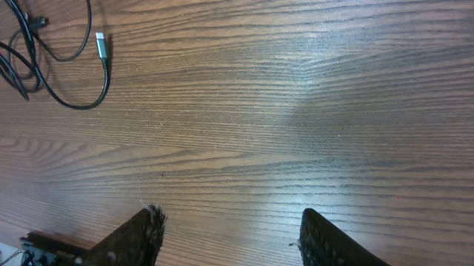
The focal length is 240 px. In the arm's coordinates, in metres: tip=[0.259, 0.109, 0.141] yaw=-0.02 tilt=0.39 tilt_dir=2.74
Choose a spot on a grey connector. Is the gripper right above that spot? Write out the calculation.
Grey connector: at (101, 43)
Going straight down, the gripper lands at: (292, 126)
Error right in the image: about -0.230 m
Error up in the image: about 0.080 m
Image right, in the arm's axes = (cos(yaw), sin(yaw)) = (cos(-0.02), sin(-0.02)) = (1.000, -0.020)
Image up, in the arm's axes = (-sin(yaw), cos(yaw)) = (0.020, 1.000)
Move = error right * image right + error up * image up = -0.230 * (1.000, -0.020) + 0.080 * (0.020, 1.000) = (-0.228, 0.085) m
New position = tip + move = (0.259, 0.109) + (-0.228, 0.085) = (0.031, 0.194) m
Length of the move = sqrt((-0.228)^2 + 0.085^2) = 0.243 m
Lined up (within 0.02 m)? 0.243 >= 0.02, so no
